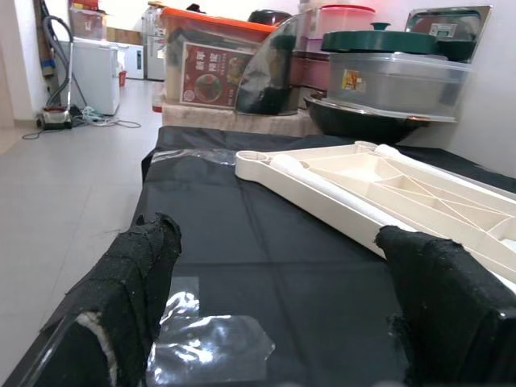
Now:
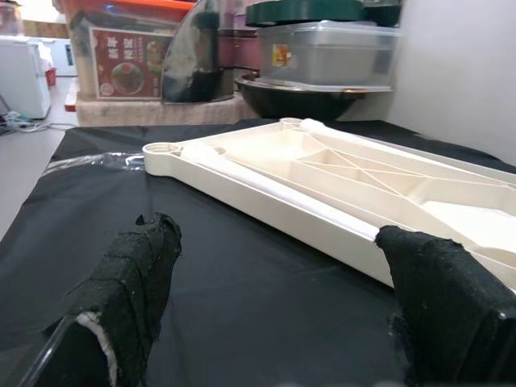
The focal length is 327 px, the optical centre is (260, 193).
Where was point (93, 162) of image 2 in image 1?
[193, 156]
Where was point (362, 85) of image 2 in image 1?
[427, 114]
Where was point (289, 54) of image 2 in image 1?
[359, 79]
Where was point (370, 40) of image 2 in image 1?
[440, 73]
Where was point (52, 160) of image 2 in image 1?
[156, 150]
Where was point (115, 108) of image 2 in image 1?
[194, 112]
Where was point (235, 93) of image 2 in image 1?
[299, 110]
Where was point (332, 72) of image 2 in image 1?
[399, 99]
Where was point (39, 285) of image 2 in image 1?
hidden
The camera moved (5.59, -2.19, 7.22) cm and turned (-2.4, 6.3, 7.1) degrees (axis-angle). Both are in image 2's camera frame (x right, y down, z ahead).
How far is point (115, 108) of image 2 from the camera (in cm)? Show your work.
In image 1: (194, 112)
Lens distortion: small
Corrected for the turn = (194, 112) rotated by (2.4, -6.3, -7.1) degrees = (144, 106)
Disparity in x = 144 - 115 = 29 px
Pixels from centre = 144 - 260 = -116 px
Depth = (focal length * move right - pixels from centre * move ahead) / disparity = (327 * 5.59 - (-116) * 7.22) / 29 = (1827.93 - (-837.52)) / 29 = 2665.45 / 29 = 91.9 cm
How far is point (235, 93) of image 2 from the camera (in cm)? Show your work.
In image 1: (299, 110)
Lens distortion: small
Corrected for the turn = (299, 110) rotated by (2.4, -6.3, -7.1) degrees = (252, 94)
Disparity in x = 252 - 235 = 17 px
Pixels from centre = 252 - 260 = -8 px
Depth = (focal length * move right - pixels from centre * move ahead) / disparity = (327 * 5.59 - (-8) * 7.22) / 17 = (1827.93 - (-57.76)) / 17 = 1885.69 / 17 = 110.9 cm
